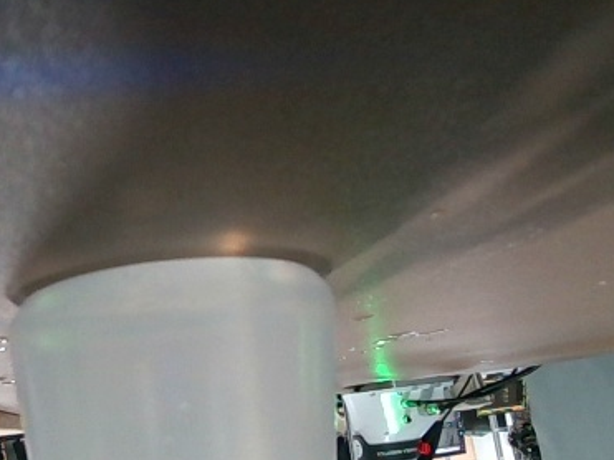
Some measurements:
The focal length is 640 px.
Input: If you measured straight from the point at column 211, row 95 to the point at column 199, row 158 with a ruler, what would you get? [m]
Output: 0.014 m
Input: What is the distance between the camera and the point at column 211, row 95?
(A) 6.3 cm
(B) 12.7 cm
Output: (A)
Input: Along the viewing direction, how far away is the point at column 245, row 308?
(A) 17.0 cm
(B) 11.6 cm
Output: (B)
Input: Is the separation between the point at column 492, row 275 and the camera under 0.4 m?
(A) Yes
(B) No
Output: (A)
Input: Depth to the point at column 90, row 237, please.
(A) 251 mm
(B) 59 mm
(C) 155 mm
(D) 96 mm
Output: (D)
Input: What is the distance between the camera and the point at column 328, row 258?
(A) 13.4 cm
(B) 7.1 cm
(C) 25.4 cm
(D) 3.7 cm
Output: (A)
